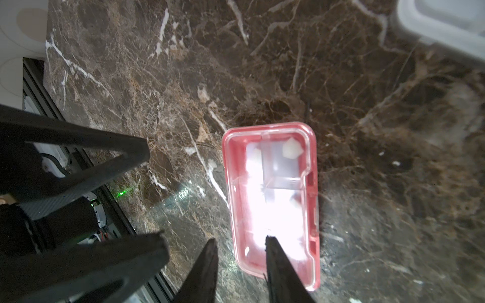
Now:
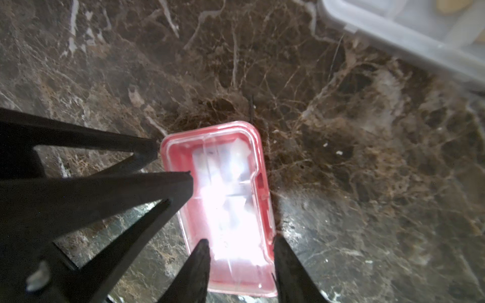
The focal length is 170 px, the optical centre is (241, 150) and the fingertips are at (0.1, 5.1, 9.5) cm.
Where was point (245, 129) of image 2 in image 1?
[302, 129]
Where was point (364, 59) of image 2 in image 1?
[437, 71]
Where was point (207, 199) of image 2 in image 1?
[254, 188]
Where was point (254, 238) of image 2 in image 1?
[297, 231]
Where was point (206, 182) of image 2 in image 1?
[256, 173]
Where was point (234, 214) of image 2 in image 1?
[279, 206]
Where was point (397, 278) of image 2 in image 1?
out of view
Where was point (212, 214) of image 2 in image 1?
[257, 204]
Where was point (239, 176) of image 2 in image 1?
[288, 172]
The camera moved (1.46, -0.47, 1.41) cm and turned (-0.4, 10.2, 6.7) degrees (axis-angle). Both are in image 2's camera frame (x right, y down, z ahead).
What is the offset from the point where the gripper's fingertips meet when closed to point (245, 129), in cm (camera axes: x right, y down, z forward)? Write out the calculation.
Same point in image 1: (302, 129)
Lens distortion: small
Without the rotation = (302, 129) rotated by (0.4, -10.2, -6.7) degrees = (267, 124)
Shift in x = 267 - 245 = 22 px
Pixels from centre = 267 - 241 = 26 px
Depth = (focal length * move right - pixels from centre * move ahead) / shift = (170 * 1.46 - 26 * 1.41) / 22 = (248.2 - 36.66) / 22 = 211.54 / 22 = 9.6 cm
Right of the camera = (x - centre x) * depth / focal length = (245 - 241) * 9.6 / 170 = 0.2 cm
Down from the camera = (y - centre y) * depth / focal length = (129 - 150) * 9.6 / 170 = -1.2 cm
Offset = (right, down, depth) - fingertips = (0.2, -1.2, 9.6) - (0.1, 5.1, 9.5) = (0.1, -6.3, 0.1) cm
Between the fingers? no
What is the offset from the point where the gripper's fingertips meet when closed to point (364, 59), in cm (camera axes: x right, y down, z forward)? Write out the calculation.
Same point in image 1: (437, 71)
Lens distortion: small
Without the rotation = (437, 71) rotated by (0.4, -10.2, -6.7) degrees = (370, 65)
Shift in x = 370 - 364 = 6 px, too small to triangulate
Depth ~ 9.0 cm
Right of the camera ~ 6.5 cm
Down from the camera ~ -4.5 cm
Offset = (right, down, depth) - fingertips = (6.5, -4.5, 9.0) - (0.1, 5.1, 9.5) = (6.4, -9.6, -0.5) cm
Between the fingers? no
